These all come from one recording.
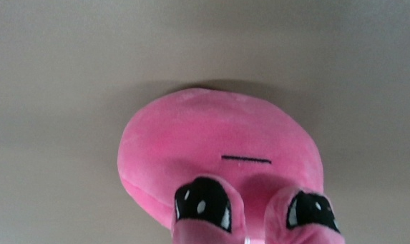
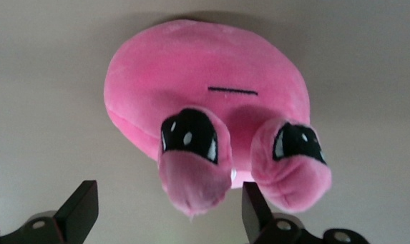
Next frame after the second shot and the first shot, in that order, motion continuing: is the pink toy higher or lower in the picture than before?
Lower
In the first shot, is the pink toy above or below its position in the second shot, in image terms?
Below
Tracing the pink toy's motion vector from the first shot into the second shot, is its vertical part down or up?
Up
